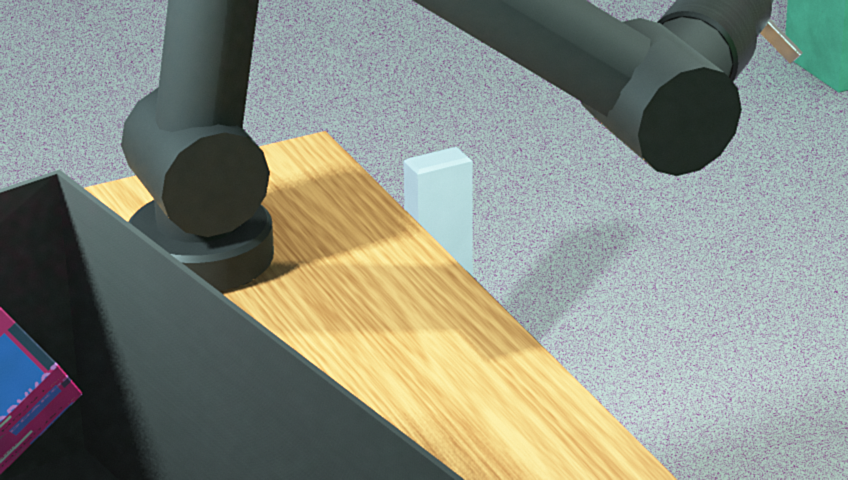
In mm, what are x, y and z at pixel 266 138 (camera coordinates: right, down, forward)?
(-231, -149, 3607)

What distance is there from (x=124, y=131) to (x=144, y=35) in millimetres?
2043

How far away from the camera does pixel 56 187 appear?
1.603 m

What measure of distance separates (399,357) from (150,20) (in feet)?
7.369

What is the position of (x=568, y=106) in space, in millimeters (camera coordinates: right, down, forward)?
(217, -200, 3684)

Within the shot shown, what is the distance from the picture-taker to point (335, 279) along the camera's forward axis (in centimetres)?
190.6

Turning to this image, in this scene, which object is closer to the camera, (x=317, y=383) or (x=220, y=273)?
(x=317, y=383)

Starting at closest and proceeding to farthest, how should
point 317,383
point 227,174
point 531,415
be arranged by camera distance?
point 317,383
point 531,415
point 227,174

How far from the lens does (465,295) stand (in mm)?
1883

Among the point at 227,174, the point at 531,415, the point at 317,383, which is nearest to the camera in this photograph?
the point at 317,383

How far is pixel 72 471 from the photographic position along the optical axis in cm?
168.3

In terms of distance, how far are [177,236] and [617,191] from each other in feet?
5.353

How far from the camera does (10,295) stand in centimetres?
161.5

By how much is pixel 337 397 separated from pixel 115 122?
233.3 centimetres

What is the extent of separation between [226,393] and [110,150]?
212.7 centimetres

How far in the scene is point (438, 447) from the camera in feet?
5.601

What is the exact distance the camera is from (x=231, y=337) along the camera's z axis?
57.60 inches

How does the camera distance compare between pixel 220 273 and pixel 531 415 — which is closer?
pixel 531 415

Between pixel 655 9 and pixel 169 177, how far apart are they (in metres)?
2.245

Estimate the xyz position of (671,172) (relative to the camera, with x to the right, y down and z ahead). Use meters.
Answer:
(0.182, -0.050, 1.806)

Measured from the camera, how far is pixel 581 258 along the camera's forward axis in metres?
3.294

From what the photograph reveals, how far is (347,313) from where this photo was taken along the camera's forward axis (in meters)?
1.862
